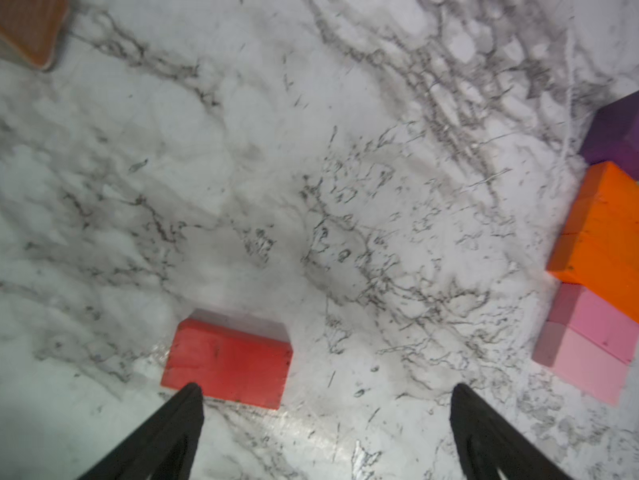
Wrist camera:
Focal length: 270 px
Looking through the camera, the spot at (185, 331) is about 13.4 centimeters away.
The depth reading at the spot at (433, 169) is 18.2 centimeters.
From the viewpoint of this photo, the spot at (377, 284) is 17.0 centimeters away.
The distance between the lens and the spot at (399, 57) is 18.1 centimeters.
